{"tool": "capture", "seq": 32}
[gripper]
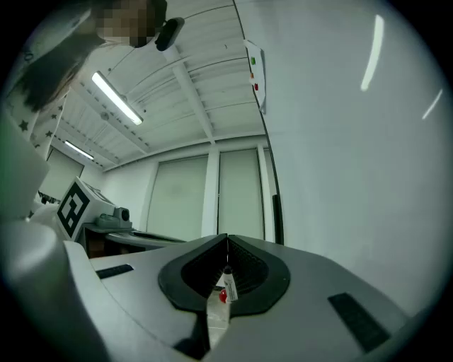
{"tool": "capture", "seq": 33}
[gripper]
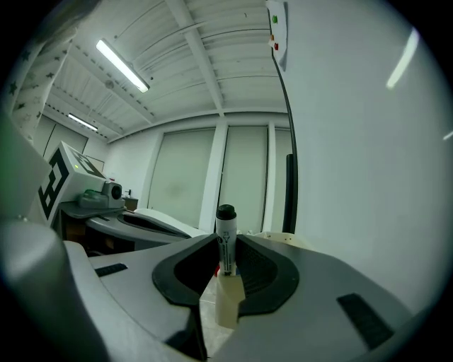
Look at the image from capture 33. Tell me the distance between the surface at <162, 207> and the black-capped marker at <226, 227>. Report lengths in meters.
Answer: 2.35 m
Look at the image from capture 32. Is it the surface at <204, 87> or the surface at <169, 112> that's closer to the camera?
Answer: the surface at <204, 87>
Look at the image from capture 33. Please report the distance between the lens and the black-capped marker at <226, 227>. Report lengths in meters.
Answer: 0.08 m
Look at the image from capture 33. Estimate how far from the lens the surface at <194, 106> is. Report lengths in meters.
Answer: 1.85 m
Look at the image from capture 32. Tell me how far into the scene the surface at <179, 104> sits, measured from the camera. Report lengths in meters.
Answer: 1.43 m
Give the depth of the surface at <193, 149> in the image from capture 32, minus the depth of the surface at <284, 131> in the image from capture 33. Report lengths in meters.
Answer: 0.46 m
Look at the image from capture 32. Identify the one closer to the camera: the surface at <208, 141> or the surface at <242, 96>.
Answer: the surface at <242, 96>
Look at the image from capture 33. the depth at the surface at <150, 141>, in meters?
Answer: 2.20 m
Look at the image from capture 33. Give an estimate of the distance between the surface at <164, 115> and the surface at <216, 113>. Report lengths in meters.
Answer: 1.28 m
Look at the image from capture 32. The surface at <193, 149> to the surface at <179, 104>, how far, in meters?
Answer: 0.94 m
